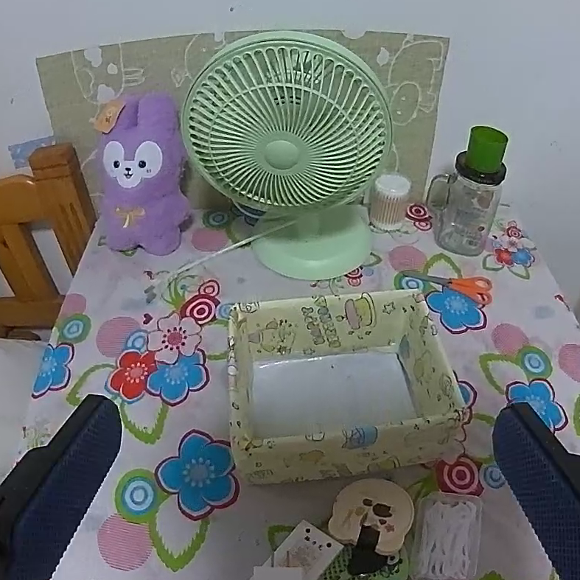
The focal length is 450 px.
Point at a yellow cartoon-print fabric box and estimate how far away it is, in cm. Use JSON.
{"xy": [304, 328], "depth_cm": 46.5}
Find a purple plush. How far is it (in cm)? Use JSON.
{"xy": [144, 208], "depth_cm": 59.4}
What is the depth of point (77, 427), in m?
0.091
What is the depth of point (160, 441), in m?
0.430
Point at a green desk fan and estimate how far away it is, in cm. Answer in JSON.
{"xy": [288, 121], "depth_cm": 40.3}
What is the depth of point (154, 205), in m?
0.596
